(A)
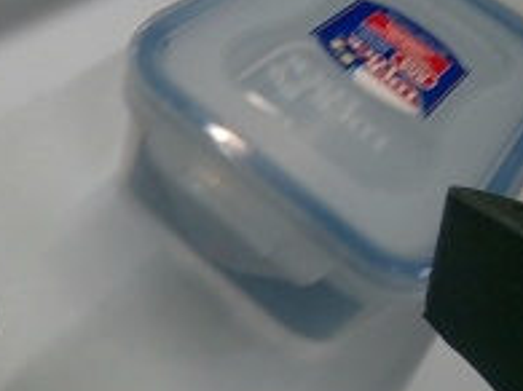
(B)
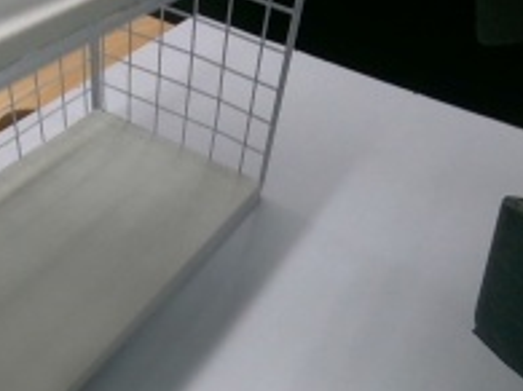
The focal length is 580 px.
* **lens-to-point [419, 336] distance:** 36.2cm
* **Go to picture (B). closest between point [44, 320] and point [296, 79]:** Point [44, 320]
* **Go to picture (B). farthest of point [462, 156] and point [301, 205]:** Point [462, 156]
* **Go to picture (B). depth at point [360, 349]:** 34.5cm
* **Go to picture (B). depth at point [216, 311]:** 34.7cm
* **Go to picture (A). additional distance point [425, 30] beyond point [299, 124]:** 3.9cm
